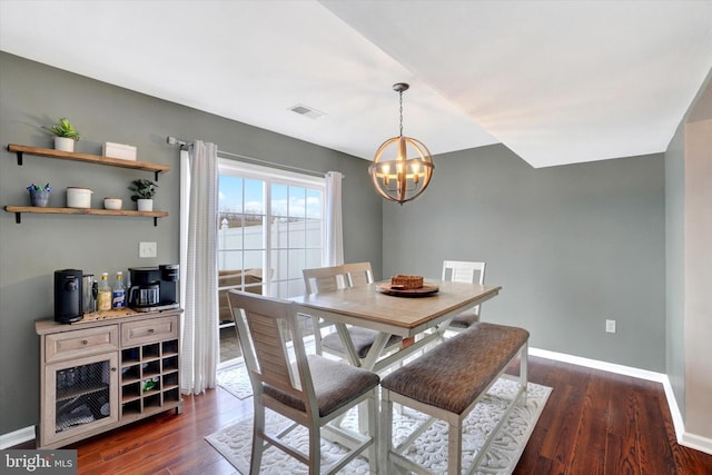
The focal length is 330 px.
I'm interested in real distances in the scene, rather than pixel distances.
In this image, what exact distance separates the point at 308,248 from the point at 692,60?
343 centimetres

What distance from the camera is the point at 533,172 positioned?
3.69 m

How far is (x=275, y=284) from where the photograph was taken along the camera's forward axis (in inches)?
141

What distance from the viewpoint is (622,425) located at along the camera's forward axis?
7.57ft

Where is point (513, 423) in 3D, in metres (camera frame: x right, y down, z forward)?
(1.11, 1.31, 2.31)

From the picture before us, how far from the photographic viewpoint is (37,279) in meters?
2.12

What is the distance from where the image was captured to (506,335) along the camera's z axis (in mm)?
2326

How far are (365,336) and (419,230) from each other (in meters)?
2.45

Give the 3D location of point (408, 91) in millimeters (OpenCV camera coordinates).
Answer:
(399, -1101, 2465)

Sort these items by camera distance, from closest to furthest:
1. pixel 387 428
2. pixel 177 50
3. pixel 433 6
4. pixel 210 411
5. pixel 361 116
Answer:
pixel 433 6, pixel 387 428, pixel 177 50, pixel 210 411, pixel 361 116

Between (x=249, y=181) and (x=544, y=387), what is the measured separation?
3.38 meters

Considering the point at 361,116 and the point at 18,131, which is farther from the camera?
the point at 361,116

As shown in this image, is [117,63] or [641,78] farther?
[117,63]

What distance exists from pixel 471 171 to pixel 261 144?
8.32 feet

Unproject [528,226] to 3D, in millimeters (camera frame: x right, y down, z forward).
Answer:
(1967, -127, 3709)

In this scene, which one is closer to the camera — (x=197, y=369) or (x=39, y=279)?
(x=39, y=279)

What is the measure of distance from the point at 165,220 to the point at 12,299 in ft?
3.33

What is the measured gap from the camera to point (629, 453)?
6.60 ft

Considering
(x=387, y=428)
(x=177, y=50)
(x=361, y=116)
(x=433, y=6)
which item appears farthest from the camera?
(x=361, y=116)

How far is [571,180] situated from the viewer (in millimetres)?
3467

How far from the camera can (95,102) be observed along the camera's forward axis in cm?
233

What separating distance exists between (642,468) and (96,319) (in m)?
3.39

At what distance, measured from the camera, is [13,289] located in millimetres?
2043
